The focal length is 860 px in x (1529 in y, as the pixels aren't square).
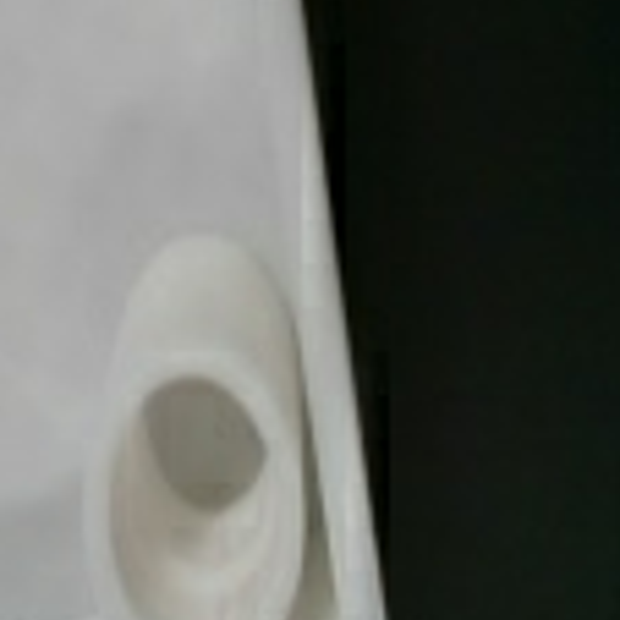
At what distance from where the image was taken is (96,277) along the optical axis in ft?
0.492

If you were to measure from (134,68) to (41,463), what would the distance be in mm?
46

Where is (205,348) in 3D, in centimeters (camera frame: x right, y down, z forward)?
(-1.5, 0.3, 12.8)

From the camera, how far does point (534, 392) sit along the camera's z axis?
0.159 meters

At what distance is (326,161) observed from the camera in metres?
0.148

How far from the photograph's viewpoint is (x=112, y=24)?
14.0cm

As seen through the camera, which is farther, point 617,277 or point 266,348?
point 617,277

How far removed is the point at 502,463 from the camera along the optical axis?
0.161 meters

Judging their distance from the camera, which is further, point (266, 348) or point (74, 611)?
point (74, 611)

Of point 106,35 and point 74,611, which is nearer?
point 106,35

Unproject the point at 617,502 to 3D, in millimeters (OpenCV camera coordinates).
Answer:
(55, 19, 164)

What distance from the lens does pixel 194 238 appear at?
0.485 feet

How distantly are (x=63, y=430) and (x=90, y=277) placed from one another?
0.058ft

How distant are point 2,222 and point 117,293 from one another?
21 mm

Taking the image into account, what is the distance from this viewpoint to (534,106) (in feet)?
0.488

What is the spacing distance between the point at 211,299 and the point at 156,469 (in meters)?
0.023

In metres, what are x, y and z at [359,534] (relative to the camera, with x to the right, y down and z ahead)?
(0.007, 0.019, 0.130)

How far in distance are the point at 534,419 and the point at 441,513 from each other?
0.019 m

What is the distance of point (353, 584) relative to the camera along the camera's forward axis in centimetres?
13.0

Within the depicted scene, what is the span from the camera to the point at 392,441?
0.522 feet

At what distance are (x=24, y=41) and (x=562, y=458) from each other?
0.338 feet
